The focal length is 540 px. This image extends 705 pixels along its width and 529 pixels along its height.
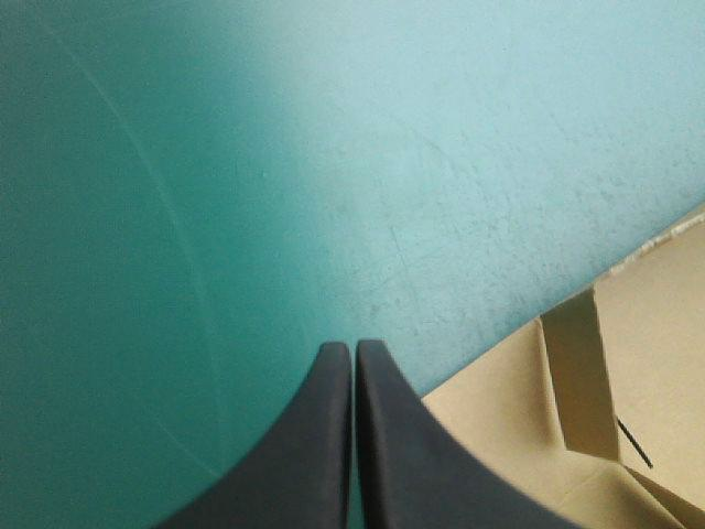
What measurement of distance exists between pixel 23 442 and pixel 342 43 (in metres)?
0.373

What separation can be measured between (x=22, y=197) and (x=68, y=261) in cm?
6.5

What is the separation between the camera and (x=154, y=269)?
0.401 metres

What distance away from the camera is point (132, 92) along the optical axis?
43.8 cm

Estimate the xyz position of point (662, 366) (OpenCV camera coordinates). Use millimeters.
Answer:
(212, 88, 373)

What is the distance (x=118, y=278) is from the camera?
15.75 inches

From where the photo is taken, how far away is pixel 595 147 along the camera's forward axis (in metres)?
0.417

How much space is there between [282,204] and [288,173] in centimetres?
2.5

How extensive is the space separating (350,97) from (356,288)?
153 millimetres

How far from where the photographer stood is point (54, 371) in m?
0.384

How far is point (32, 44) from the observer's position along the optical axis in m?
0.451

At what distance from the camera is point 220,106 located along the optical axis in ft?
1.420

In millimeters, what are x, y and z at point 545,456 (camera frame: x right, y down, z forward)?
(128, 144, 360)

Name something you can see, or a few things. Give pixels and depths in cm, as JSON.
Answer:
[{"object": "box", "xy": [639, 364], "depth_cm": 37.3}]

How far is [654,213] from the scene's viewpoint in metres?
0.405
